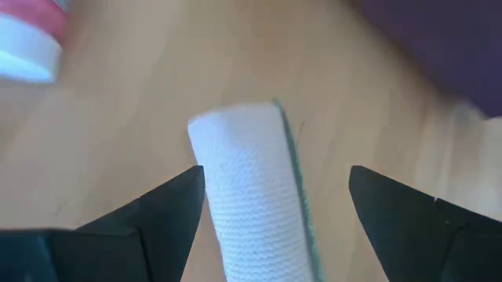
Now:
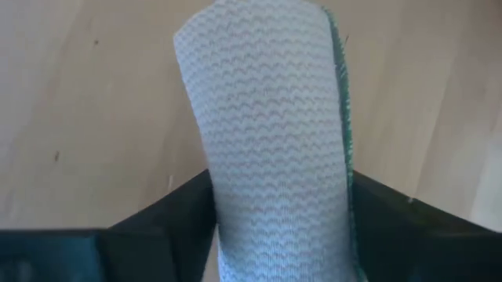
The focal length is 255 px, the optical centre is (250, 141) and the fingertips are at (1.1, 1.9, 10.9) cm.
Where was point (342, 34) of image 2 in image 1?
[296, 121]
